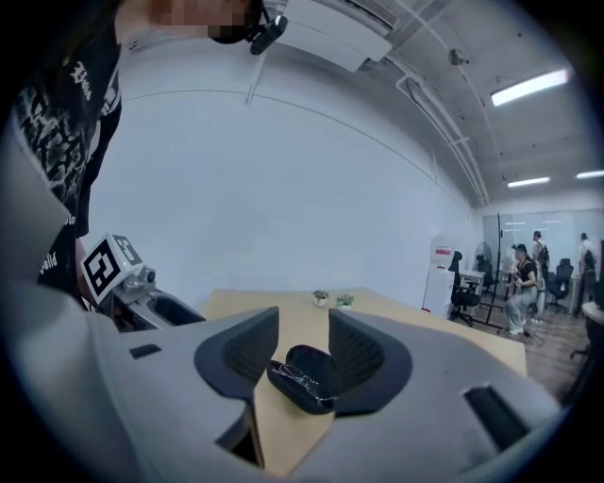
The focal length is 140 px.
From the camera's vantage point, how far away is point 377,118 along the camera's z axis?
1.28 meters

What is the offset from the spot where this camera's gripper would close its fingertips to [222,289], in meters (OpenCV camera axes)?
(-0.446, 0.239, 0.608)

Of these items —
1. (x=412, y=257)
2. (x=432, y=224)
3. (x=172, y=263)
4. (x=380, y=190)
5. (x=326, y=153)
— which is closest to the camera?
(x=172, y=263)

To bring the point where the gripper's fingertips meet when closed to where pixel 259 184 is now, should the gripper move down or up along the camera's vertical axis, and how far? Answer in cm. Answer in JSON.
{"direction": "up", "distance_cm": 38.1}

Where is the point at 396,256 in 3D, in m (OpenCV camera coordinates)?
(0.936, 0.187, 1.258)

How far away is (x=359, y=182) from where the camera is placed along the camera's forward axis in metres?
1.10

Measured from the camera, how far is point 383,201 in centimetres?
120.5

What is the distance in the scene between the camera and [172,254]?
2.126ft

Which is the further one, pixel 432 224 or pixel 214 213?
pixel 432 224

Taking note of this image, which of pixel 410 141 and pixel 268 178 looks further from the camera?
pixel 410 141

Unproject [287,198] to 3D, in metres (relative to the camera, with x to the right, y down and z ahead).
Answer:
(-0.098, -0.249, 0.891)

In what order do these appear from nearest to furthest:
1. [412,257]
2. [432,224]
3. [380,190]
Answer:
[380,190], [412,257], [432,224]

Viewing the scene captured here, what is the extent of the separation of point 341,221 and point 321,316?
27.14 inches

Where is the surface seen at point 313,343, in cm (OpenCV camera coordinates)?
(3.4, 32.3, 37.2)

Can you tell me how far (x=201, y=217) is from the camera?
2.339 ft

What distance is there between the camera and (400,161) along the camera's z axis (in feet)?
4.46

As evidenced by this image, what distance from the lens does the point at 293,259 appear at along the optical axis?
0.89 metres

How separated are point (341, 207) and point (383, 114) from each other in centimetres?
158.9

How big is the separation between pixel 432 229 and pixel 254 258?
2262 mm

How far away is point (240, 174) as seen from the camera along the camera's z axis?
792 millimetres

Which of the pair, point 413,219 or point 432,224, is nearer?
point 413,219

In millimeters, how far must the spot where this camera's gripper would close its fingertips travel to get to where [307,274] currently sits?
839

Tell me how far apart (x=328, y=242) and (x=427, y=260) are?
160.7 cm

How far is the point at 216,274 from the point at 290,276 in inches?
17.50

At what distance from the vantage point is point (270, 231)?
84.9cm

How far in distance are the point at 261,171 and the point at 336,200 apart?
1.835ft

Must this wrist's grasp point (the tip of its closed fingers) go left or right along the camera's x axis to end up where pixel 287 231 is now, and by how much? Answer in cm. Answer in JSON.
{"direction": "left", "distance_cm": 8.8}
